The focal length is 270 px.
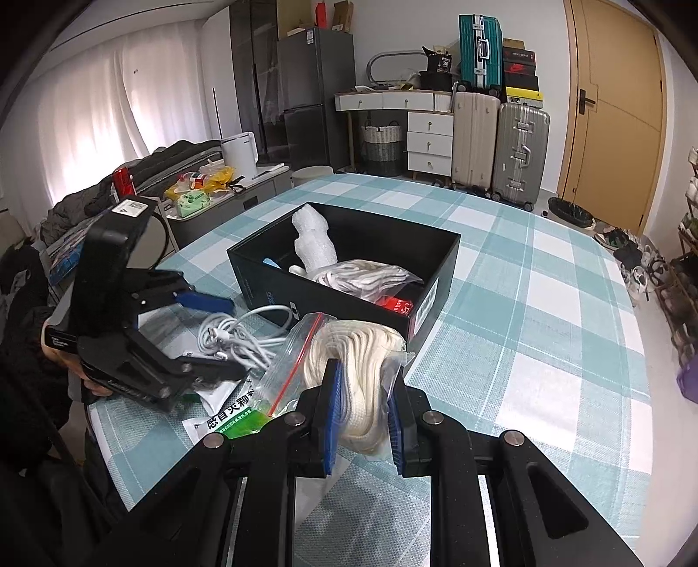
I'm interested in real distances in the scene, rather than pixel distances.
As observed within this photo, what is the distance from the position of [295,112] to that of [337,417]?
8.727 feet

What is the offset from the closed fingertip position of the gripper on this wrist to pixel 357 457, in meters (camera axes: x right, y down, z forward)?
(-0.004, 0.067, 0.028)

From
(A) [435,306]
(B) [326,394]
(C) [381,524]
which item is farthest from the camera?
(A) [435,306]

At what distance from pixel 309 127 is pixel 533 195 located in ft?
6.31

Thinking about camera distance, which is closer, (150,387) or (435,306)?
(150,387)

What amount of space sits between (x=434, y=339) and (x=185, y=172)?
6.424ft

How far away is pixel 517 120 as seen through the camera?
1.18m

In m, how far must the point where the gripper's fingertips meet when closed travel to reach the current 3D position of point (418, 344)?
0.09

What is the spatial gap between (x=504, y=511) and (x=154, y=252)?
3.071ft

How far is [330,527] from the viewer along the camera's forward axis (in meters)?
0.12

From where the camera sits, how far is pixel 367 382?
0.366ft

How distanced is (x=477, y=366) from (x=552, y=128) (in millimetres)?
2311

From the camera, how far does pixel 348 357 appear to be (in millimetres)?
120

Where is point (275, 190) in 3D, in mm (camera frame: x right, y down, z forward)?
(-391, -503, 1089)

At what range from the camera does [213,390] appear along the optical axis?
0.18 metres

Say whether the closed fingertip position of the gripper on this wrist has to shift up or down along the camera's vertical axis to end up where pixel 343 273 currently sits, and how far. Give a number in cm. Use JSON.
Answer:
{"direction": "up", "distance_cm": 5.9}

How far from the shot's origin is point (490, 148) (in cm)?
142.7

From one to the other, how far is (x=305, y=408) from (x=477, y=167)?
1956 mm

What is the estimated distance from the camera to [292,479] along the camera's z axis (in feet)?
0.20

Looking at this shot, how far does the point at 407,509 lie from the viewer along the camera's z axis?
0.13 meters

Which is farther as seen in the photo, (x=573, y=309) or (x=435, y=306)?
(x=573, y=309)

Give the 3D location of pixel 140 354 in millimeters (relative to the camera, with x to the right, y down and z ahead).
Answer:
(-158, 37, 140)

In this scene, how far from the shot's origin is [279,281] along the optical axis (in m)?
0.20

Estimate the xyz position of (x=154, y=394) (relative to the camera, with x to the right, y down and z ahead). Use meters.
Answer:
(-0.133, 0.059, 0.126)

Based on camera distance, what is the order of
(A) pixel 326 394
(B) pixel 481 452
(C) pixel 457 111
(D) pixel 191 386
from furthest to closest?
1. (C) pixel 457 111
2. (D) pixel 191 386
3. (A) pixel 326 394
4. (B) pixel 481 452

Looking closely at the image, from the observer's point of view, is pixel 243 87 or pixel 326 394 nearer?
pixel 326 394

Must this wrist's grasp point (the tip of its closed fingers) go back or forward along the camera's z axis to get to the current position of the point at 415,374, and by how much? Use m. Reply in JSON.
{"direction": "forward", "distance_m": 0.076}
